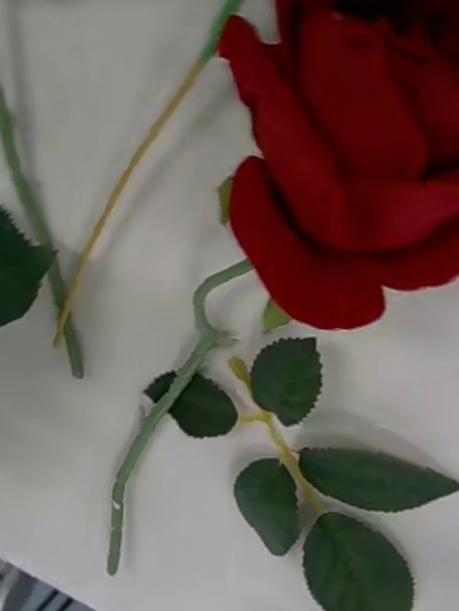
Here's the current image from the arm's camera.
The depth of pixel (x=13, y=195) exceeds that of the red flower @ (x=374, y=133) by 12.4 centimeters.
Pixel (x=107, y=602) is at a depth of 35.6 centimeters.
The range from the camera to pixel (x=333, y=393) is 22.9 centimeters.
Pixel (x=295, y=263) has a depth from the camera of 14.1 centimeters.
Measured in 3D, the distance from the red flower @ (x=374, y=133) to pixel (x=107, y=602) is 33.0 centimeters.
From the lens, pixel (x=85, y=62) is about 20.3 centimeters away.
